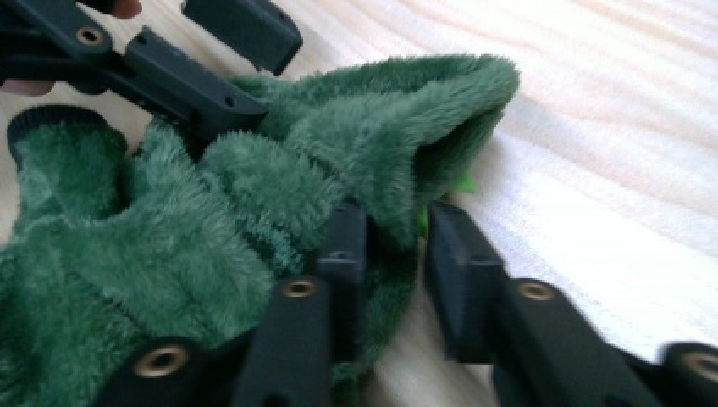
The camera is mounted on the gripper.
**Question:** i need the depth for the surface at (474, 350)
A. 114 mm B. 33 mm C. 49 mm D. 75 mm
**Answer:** D. 75 mm

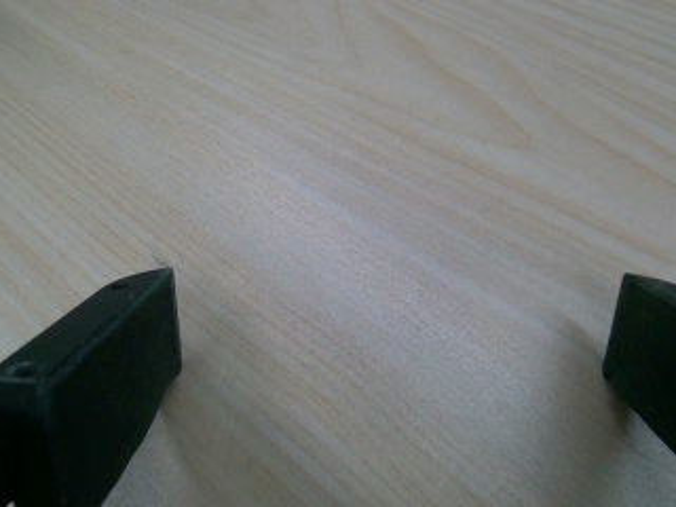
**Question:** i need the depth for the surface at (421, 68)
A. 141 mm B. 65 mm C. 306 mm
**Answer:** A. 141 mm

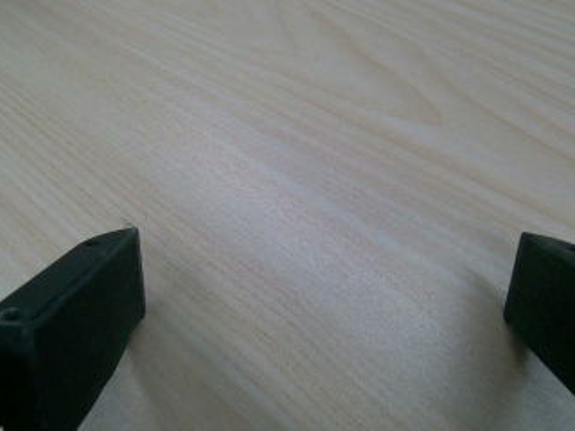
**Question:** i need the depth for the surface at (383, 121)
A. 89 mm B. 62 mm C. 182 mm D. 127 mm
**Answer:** D. 127 mm

